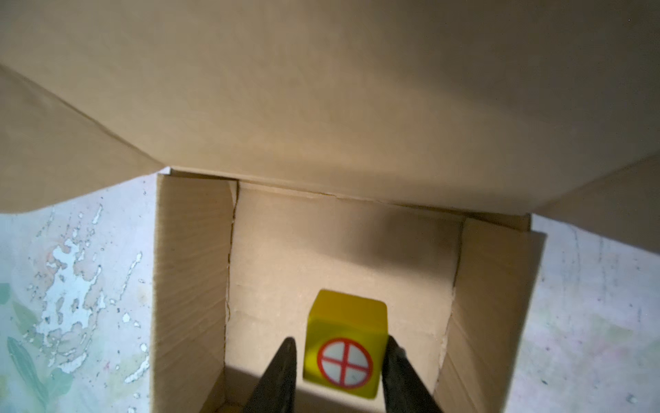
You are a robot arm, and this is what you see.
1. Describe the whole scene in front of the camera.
An open cardboard box sits on a pale, worn surface with a faded leafy pattern. A yellow block with a red circle and a white cross on one face is at the dark gripper tips, over the box. A large cardboard flap fills the top of the view.
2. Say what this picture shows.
The picture shows a yellow block with a red and white round marking between two dark gripper fingers, above an open cardboard box.
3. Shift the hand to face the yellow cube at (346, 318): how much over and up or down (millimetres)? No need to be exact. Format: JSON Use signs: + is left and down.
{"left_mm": -5, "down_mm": -18}
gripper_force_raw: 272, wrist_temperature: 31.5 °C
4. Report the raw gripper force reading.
The raw gripper force reading is 272.
